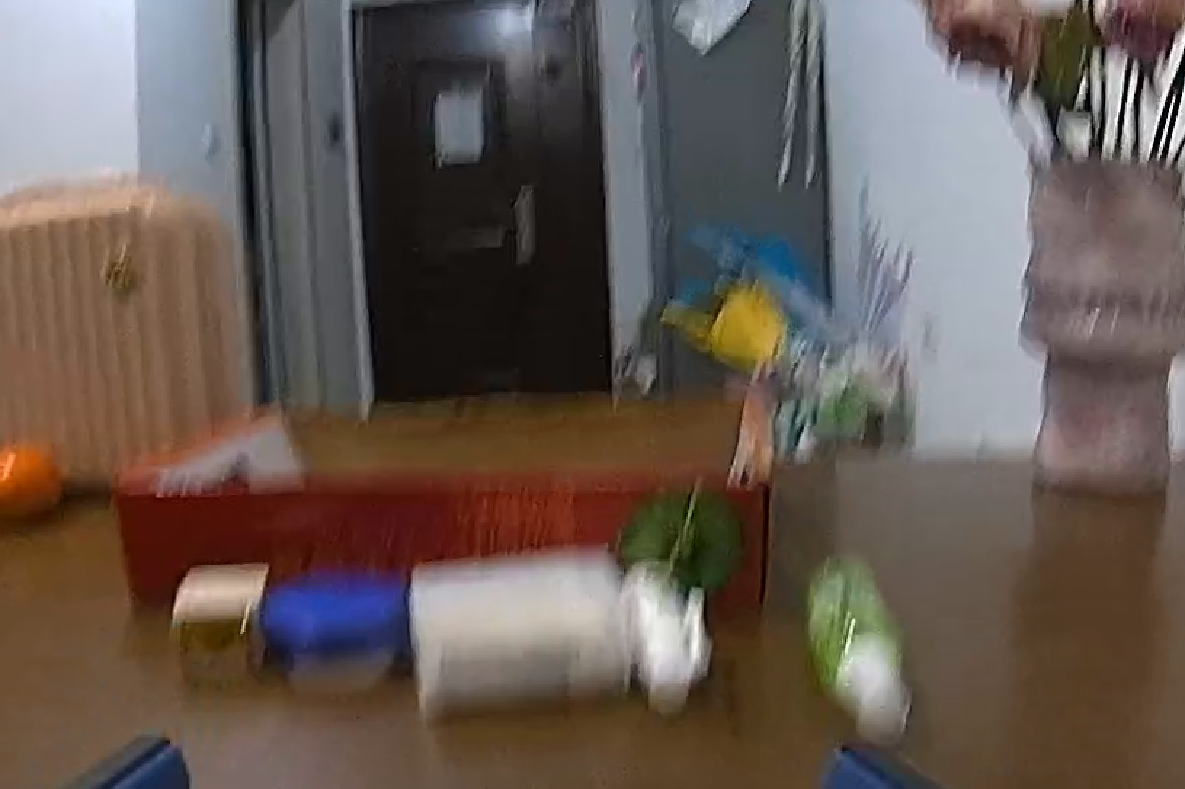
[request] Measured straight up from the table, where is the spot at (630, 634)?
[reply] ~2.8 cm.
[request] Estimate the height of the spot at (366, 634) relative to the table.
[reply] ~2.4 cm.
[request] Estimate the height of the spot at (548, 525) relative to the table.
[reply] ~5.1 cm.
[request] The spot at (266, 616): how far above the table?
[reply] ~2.9 cm.
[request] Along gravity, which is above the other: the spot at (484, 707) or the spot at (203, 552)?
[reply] The spot at (203, 552).
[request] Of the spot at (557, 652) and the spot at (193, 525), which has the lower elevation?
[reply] The spot at (557, 652).
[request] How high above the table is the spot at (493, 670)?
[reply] ~1.9 cm.
